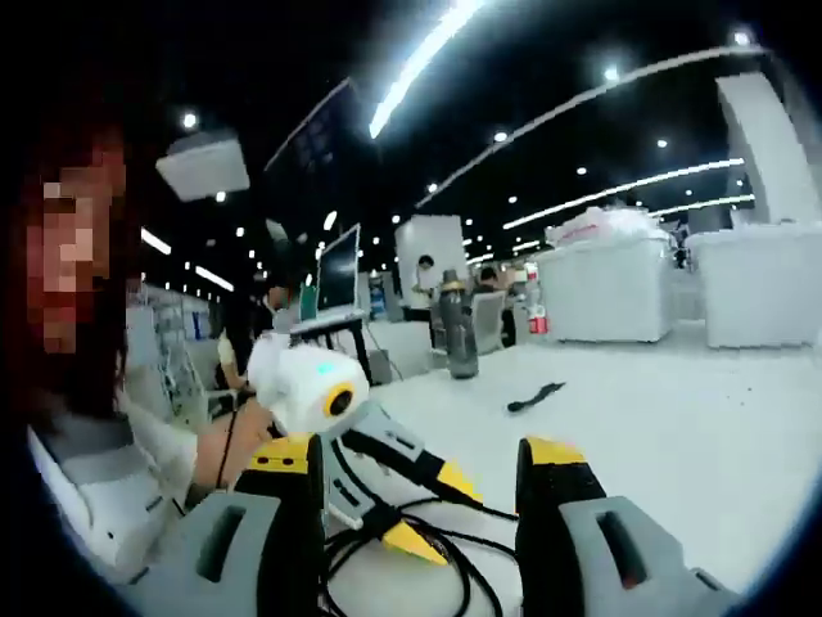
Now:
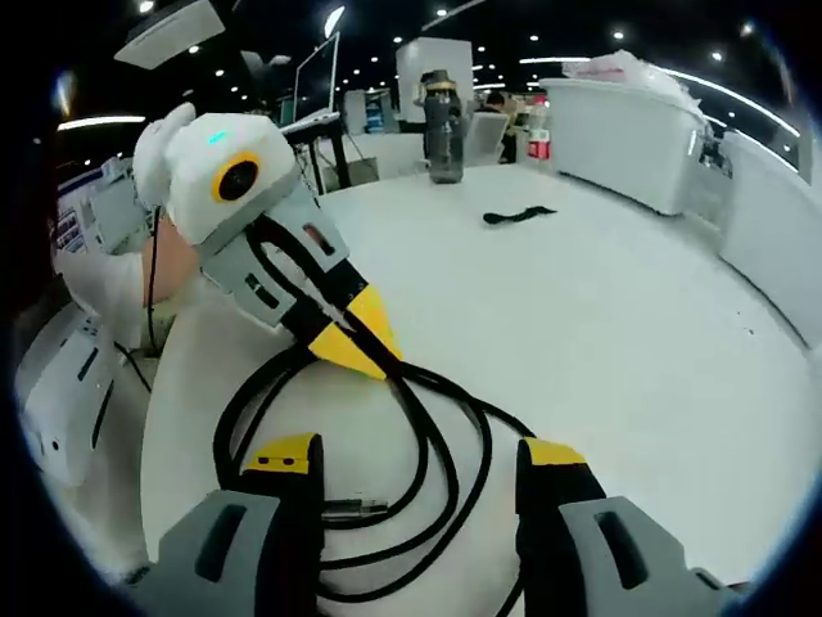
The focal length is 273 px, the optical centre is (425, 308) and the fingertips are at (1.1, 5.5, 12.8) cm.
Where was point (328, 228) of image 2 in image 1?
[402, 431]
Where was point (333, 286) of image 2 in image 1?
[420, 469]
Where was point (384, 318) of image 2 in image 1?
[466, 480]
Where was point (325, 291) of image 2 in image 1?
[412, 475]
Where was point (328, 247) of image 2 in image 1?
[408, 444]
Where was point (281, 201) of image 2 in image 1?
[365, 417]
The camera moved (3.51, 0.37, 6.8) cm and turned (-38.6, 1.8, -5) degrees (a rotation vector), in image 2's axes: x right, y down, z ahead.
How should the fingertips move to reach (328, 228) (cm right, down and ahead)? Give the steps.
Match in image 1: (402, 431)
Lens distortion: too large to triangulate
Estimated depth ≈ 14.7 cm
Right of the camera ≈ -5.6 cm
Down from the camera ≈ -4.7 cm
Offset = (right, down, depth) - fingertips = (-5.6, -4.7, 14.7) - (1.1, 5.5, 12.8) = (-6.7, -10.2, 1.9) cm
Between the fingers? no
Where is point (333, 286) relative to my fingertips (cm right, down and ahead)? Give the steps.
Match in image 1: (420, 469)
Lens distortion: significant, but it mostly cancels in the depth
Without the rotation = (420, 469) rotated by (38.6, -1.8, 5) degrees = (408, 268)
Disparity in x = 408 - 333 = 75 px
Pixels from centre = 408 - 425 = -17 px
Depth = (focal length × move right - pixels from centre × move ahead) / disparity = (273 × 3.51 - (-17) × 6.8) / 75 = (958.23 - (-115.6)) / 75 = 1073.83 / 75 = 14.3 cm
Right of the camera ≈ -5.0 cm
Down from the camera ≈ -1.2 cm
Offset = (right, down, depth) - fingertips = (-5.0, -1.2, 14.3) - (1.1, 5.5, 12.8) = (-6.1, -6.7, 1.5) cm
Between the fingers? no
